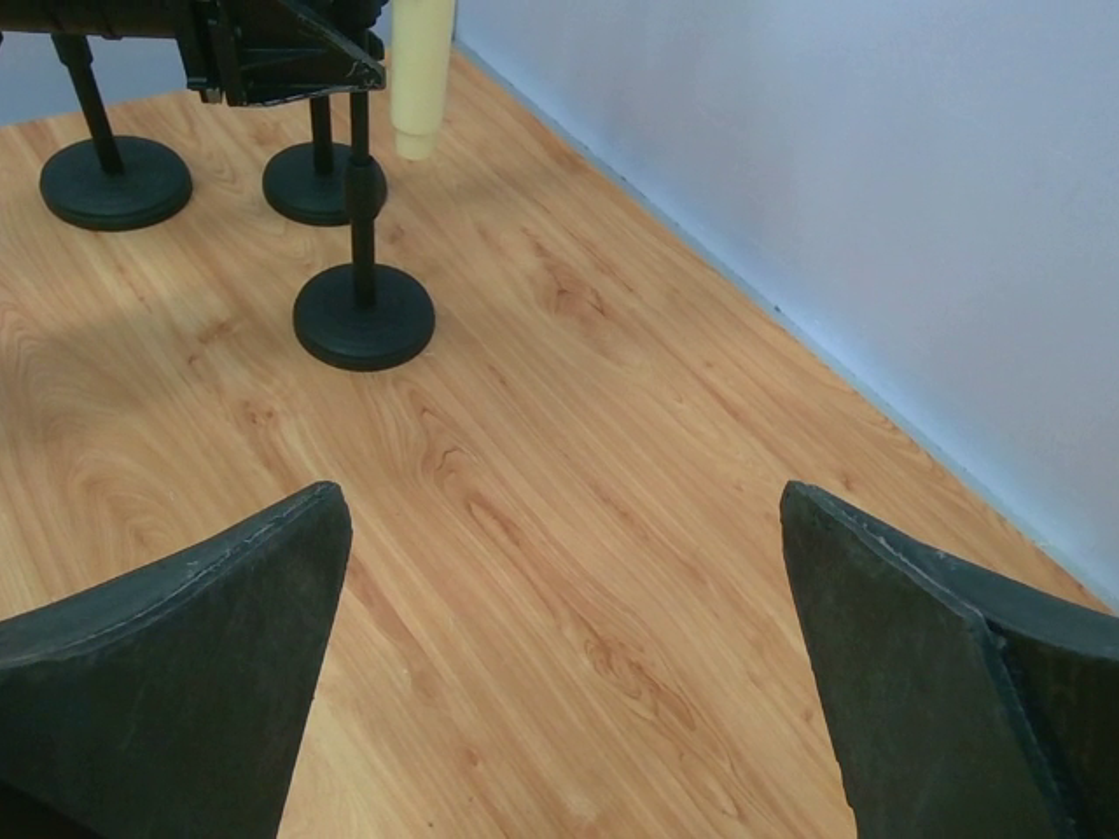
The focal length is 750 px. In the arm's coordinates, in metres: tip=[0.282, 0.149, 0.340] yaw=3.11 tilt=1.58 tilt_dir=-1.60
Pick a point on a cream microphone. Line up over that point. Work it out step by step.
Cream microphone: at (408, 39)
Going straight down, the gripper lands: below the image
Gap right in the image ~ -0.072 m
Gap up in the image ~ 0.326 m
Image right, in the arm's axes = (cos(yaw), sin(yaw)) = (cos(3.11), sin(3.11)) = (-1.000, 0.032)
Image up, in the arm's axes = (-sin(yaw), cos(yaw)) = (-0.032, -1.000)
Move = gap right * image right + gap up * image up = -0.072 * (-1.000, 0.032) + 0.326 * (-0.032, -1.000) = (0.062, -0.328) m
New position = tip + move = (0.282, 0.149) + (0.062, -0.328) = (0.344, -0.179) m
Distance to move = sqrt(0.062**2 + (-0.328)**2) = 0.334 m
Lined up before moving (within 0.02 m)? 0.334 >= 0.02, so no
